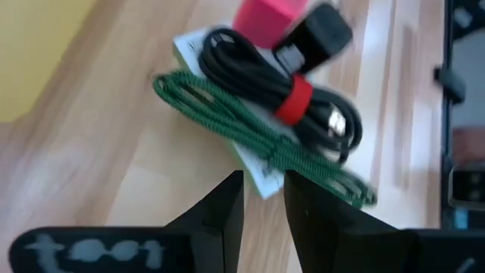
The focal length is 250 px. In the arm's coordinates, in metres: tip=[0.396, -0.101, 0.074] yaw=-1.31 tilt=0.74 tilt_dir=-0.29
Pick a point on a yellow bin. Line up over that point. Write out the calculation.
Yellow bin: pixel (41, 23)
Where the gripper would land: (213, 190)
Gap right in the picture ≈ -0.116 m
Gap up in the picture ≈ 0.098 m
Picture right, in the arm's axes = (cos(yaw), sin(yaw)) = (cos(-1.31), sin(-1.31)) = (0.258, -0.966)
Picture up, in the arm's axes = (-sin(yaw), cos(yaw)) = (0.966, 0.258)
Move = gap right × picture right + gap up × picture up = -0.116 × (0.258, -0.966) + 0.098 × (0.966, 0.258) = (0.065, 0.137) m
Target = tip + move = (0.396, -0.101) + (0.065, 0.137) = (0.461, 0.036) m
Length of the move = √(0.065² + 0.137²) = 0.152 m
Already lined up (within 0.02 m)? 0.152 ≥ 0.02, so no
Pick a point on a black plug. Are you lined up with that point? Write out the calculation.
Black plug: pixel (319, 38)
Where the gripper would land: (213, 190)
Gap right in the picture ≈ 0.037 m
Gap up in the picture ≈ 0.083 m
Picture right, in the arm's axes = (cos(yaw), sin(yaw)) = (cos(-1.31), sin(-1.31)) = (0.258, -0.966)
Picture up, in the arm's axes = (-sin(yaw), cos(yaw)) = (0.966, 0.258)
Move = gap right × picture right + gap up × picture up = 0.037 × (0.258, -0.966) + 0.083 × (0.966, 0.258) = (0.090, -0.014) m
Target = tip + move = (0.396, -0.101) + (0.090, -0.014) = (0.486, -0.115) m
Length of the move = √(0.090² + (-0.014)²) = 0.091 m
Lined up (within 0.02 m)? 0.091 ≥ 0.02, so no
